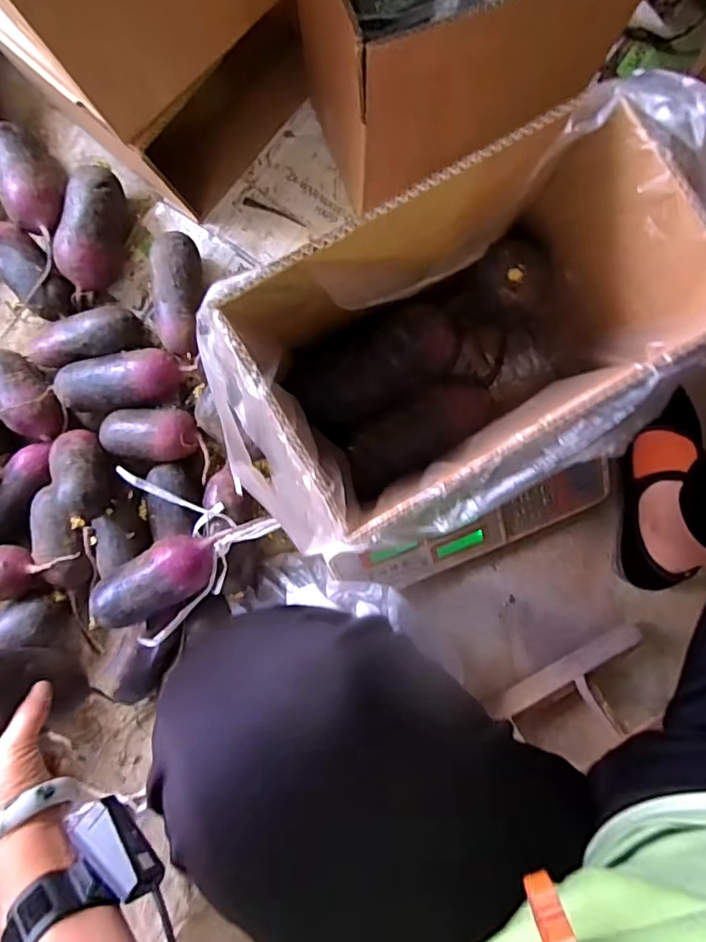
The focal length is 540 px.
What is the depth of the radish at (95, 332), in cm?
59.4
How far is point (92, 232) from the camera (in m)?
0.57
